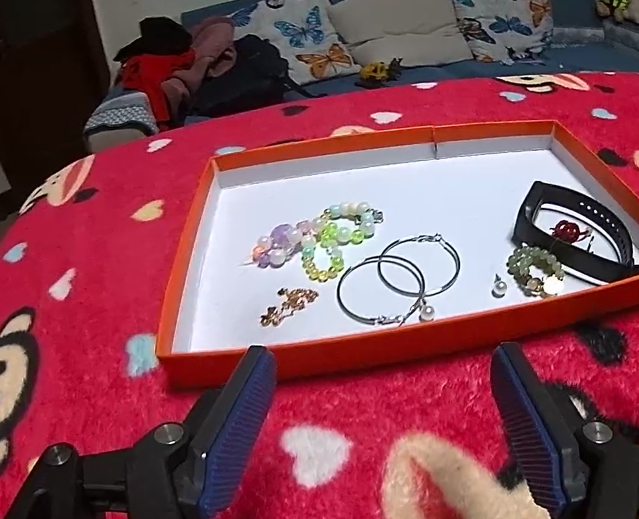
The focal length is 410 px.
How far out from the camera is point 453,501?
14.0cm

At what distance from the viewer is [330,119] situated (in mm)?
418

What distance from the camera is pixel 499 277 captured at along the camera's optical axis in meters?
0.22

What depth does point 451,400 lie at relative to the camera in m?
0.17

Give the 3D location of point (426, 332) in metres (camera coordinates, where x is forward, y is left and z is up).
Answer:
(0.175, -0.046, -0.032)

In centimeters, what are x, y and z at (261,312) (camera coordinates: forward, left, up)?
(23.1, 3.3, -3.0)

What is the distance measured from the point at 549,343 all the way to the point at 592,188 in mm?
156

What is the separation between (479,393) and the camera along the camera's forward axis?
0.17m

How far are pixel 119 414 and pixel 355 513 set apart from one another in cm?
13.3

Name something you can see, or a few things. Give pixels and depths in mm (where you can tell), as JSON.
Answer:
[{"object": "pearl stud", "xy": [499, 290], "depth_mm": 210}, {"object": "black wristband", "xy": [576, 233], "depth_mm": 224}, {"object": "gold charm", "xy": [287, 303], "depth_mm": 232}, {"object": "orange tray", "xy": [413, 336], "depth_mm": 176}, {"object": "green bead bracelet", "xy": [532, 269]}, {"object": "red monkey-print blanket", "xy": [381, 514], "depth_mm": 142}]

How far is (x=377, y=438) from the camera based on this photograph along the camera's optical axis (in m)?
0.17

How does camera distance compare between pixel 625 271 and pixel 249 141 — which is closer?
pixel 625 271

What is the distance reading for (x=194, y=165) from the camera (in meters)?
0.39

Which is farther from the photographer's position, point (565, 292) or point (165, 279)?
point (165, 279)

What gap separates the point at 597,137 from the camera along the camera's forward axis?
33.0 centimetres

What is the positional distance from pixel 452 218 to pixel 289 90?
124.7cm

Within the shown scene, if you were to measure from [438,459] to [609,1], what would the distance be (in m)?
2.53

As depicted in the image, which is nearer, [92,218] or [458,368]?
[458,368]
